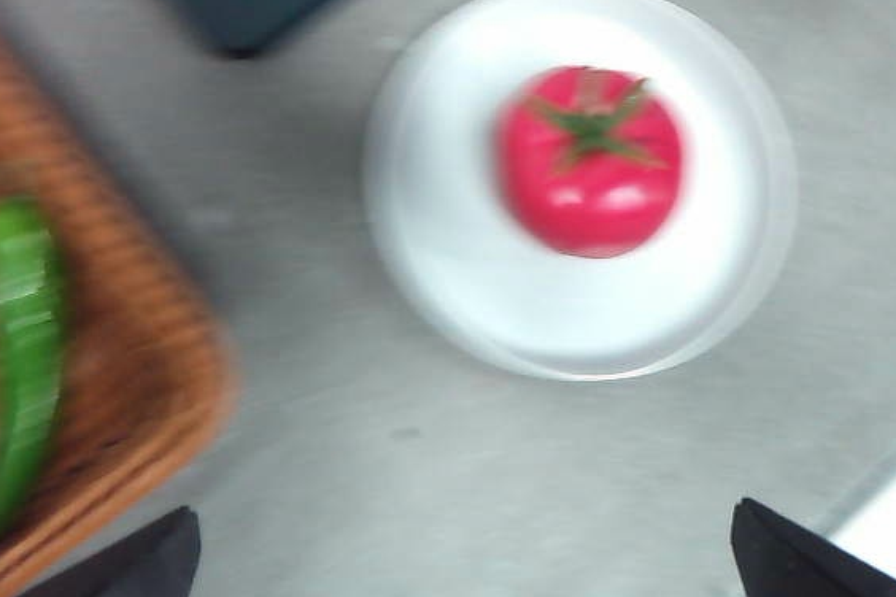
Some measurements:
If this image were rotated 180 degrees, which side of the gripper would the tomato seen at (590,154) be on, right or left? left
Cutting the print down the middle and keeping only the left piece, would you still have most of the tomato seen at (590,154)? no
